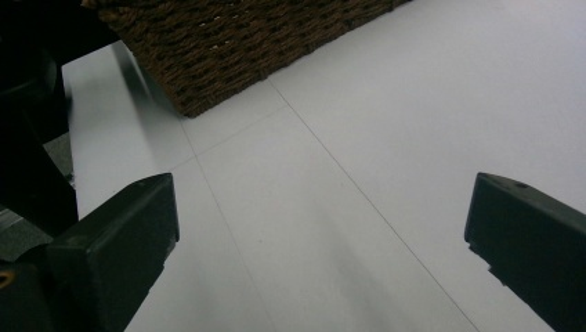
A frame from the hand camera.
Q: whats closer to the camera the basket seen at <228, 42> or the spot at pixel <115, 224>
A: spot at pixel <115, 224>
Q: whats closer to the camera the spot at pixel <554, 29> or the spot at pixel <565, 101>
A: spot at pixel <565, 101>
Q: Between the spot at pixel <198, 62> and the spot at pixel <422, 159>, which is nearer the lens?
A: spot at pixel <422, 159>
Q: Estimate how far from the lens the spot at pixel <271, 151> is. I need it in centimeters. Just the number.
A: 24.3
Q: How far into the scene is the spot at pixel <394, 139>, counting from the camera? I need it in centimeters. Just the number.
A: 22.7
